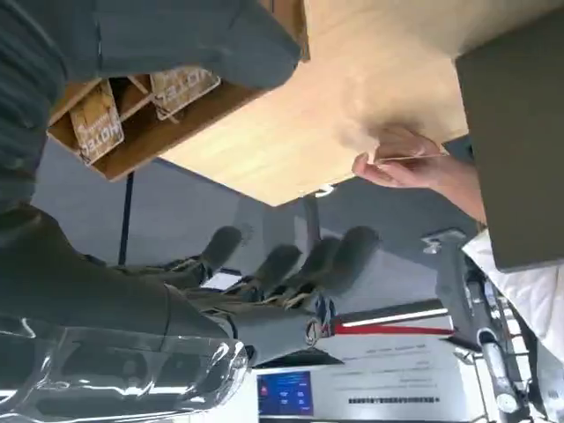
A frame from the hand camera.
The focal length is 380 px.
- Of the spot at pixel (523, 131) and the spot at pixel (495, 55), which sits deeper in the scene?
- The spot at pixel (495, 55)
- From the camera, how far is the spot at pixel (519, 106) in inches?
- Roughly 11.9 in
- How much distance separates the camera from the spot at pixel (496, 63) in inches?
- Roughly 13.6 in
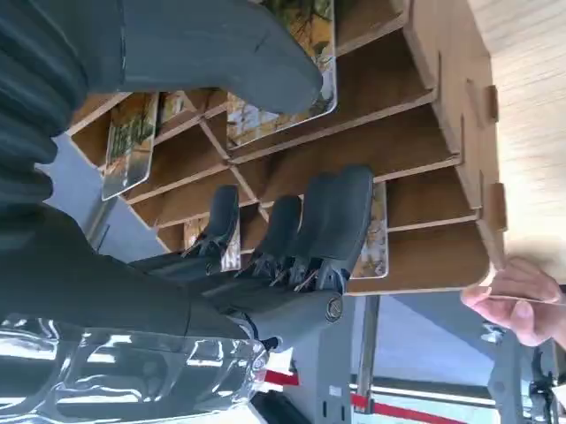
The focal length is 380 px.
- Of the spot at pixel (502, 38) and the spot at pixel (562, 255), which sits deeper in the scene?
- The spot at pixel (562, 255)
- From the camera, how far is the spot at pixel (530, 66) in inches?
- Roughly 8.1 in
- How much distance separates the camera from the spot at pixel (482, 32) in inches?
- Roughly 7.7 in
